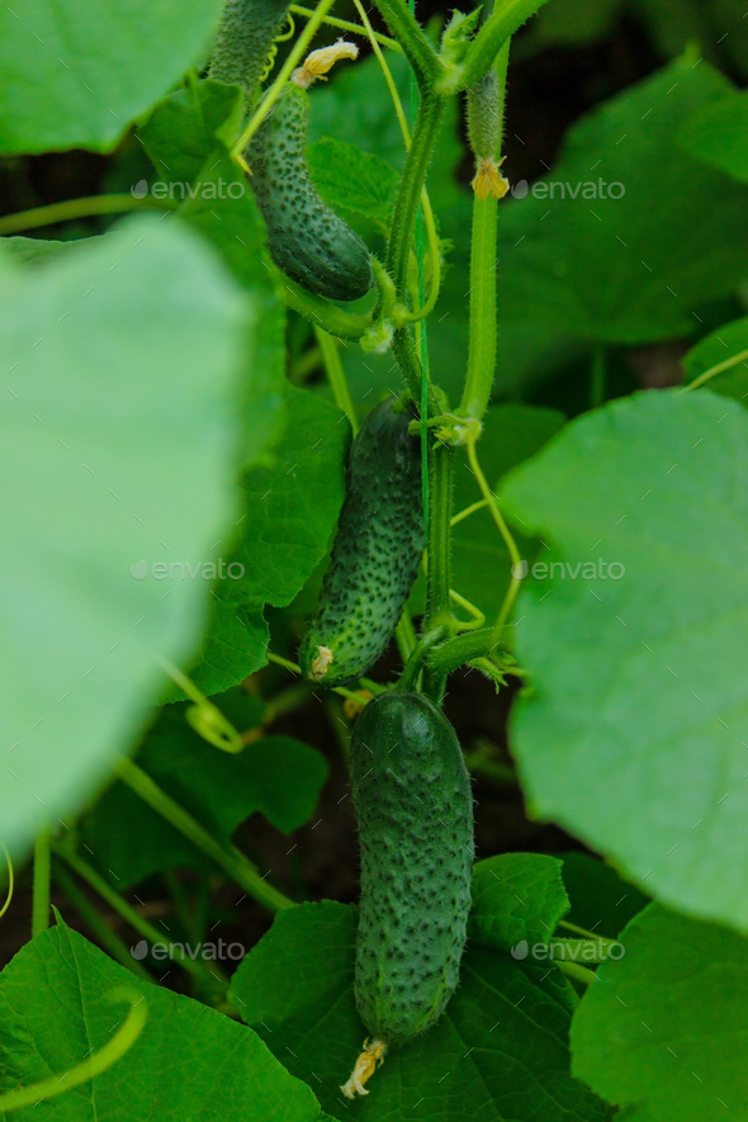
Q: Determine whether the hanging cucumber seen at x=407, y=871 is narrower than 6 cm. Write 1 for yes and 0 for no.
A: 1
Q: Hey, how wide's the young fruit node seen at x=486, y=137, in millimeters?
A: I'd say 9 mm.
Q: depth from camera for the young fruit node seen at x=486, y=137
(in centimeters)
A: Close to 47.7 cm.
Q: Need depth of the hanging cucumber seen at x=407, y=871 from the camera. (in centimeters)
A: It's 47.4 cm away.
